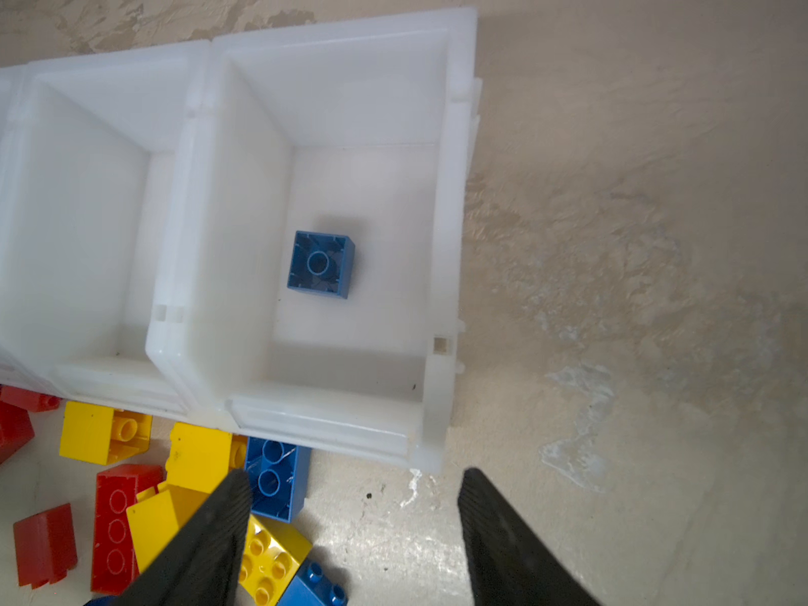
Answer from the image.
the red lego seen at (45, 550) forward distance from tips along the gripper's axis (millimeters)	72
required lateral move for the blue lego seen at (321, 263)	left
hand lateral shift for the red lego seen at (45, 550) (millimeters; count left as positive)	212
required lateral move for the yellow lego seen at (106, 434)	left
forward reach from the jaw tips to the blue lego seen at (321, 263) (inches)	5
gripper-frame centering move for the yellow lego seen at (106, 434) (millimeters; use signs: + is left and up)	(155, -75)
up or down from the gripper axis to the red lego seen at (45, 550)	down
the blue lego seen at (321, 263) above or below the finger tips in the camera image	above
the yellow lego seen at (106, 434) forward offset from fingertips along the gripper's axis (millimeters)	90
